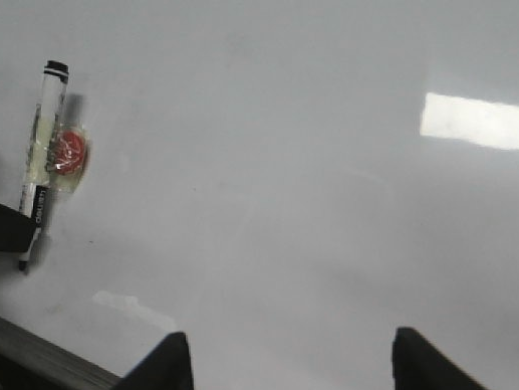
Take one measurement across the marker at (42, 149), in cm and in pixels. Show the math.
Real size ≈ 14.3 cm
Endpoints: (22, 270), (57, 62)
Size in pixels = √((57 − 22)² + (270 − 62)²) = 211 px
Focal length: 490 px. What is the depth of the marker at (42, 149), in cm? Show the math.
Depth = focal length × real size / size in pixels = 490 × 14.3 / 211 = 33.2 cm
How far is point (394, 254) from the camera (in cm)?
27.4
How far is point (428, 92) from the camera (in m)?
0.285
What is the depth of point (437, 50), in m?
0.287
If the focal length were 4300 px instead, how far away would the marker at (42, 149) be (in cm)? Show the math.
Depth = focal length × real size / size in pixels = 4300 × 14.3 / 211 = 291.4 cm
